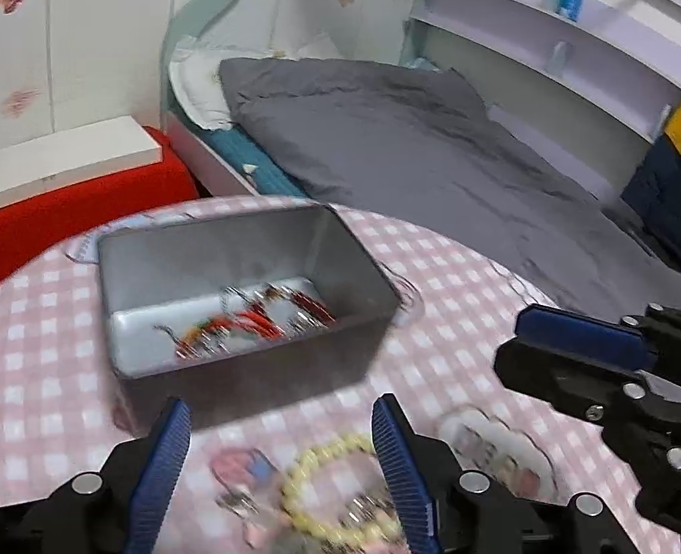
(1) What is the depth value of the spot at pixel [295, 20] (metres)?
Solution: 1.32
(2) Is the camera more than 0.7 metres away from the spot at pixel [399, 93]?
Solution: yep
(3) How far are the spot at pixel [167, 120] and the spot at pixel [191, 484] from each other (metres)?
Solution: 1.31
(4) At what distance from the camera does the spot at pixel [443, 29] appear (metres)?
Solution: 1.62
